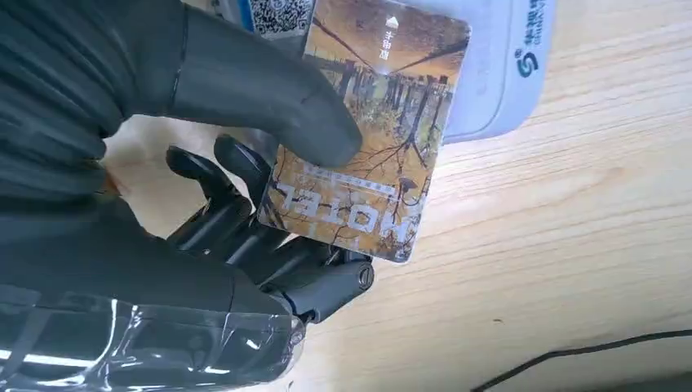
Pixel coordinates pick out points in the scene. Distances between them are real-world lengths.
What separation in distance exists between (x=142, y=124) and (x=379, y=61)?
0.369ft

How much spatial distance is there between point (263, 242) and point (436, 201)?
0.329 ft

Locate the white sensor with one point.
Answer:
(498, 65)

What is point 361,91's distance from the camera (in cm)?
12.2

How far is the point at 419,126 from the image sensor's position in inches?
4.75

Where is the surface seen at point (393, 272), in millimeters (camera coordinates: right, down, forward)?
(29, 46, 221)

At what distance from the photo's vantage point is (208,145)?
0.174 metres

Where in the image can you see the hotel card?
[368, 139]

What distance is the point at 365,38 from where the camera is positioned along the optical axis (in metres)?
0.121

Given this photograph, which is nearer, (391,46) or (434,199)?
(391,46)

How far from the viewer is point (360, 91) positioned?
0.122m

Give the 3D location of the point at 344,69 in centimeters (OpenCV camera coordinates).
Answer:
(-0.1, -4.5, 12.2)

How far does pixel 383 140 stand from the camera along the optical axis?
0.398 feet

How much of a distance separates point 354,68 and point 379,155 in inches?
1.24

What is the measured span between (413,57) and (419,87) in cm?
1.1

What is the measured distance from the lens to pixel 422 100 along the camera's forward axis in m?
0.121

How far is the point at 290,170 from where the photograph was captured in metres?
0.124
